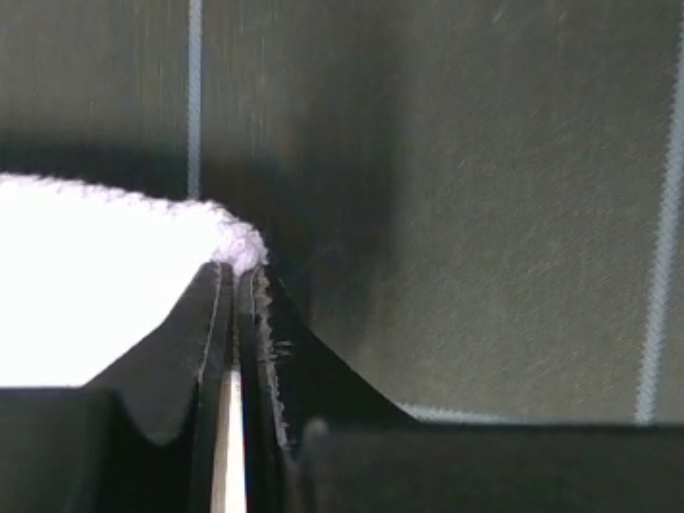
Query: What distance separates point (349, 12) from the camera? I need it in centimeters.
Result: Approx. 16.4 cm.
Query: Quick check: how far is point (471, 257) from point (83, 143)? I need it in centimeters.
Result: Approx. 9.7 cm.
Query: Please report the distance between the lens and point (83, 143). I need it in centimeters.
Result: Approx. 18.2 cm.
Query: Using depth, how far is point (315, 317) from point (172, 56)? I need it in centimeters.
Result: Approx. 7.1 cm.
Query: What is the depth value of point (81, 170)? I need it in centimeters.
Result: Approx. 18.4 cm.
